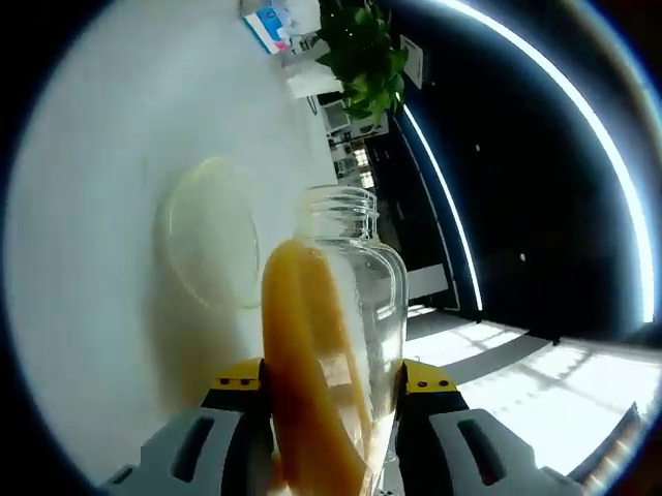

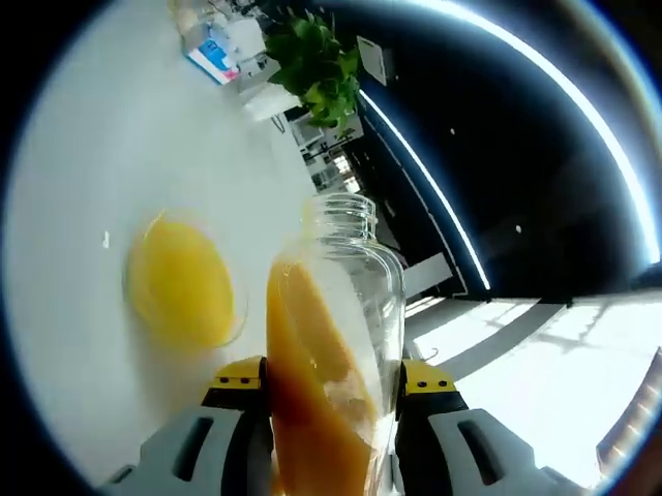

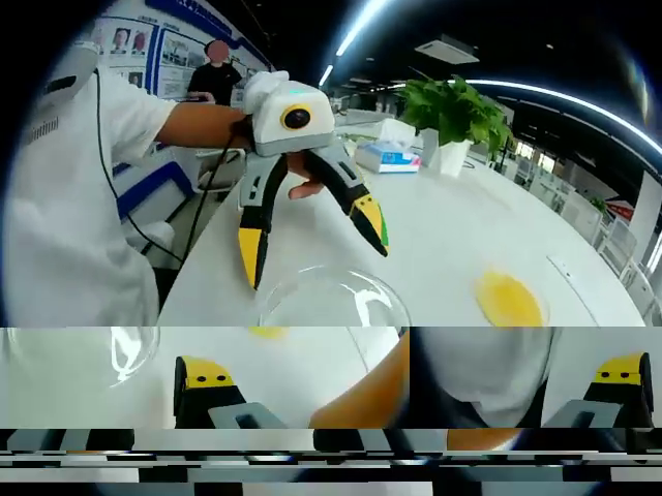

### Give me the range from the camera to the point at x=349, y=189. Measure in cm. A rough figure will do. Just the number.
19

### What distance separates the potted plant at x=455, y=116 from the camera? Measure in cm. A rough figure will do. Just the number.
42

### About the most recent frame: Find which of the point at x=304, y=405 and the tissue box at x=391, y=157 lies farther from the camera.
tissue box at x=391, y=157

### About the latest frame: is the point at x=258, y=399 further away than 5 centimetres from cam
yes

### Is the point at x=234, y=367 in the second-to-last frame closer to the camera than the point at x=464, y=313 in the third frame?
yes

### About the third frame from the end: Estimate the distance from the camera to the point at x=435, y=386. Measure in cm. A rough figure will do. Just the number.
7

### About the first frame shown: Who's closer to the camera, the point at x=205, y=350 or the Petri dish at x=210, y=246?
point at x=205, y=350

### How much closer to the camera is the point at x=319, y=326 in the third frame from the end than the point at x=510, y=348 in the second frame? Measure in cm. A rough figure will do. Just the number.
140

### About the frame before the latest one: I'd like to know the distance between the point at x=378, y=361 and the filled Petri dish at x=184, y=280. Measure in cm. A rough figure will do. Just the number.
13

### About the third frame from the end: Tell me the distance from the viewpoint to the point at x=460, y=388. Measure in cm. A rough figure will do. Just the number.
149

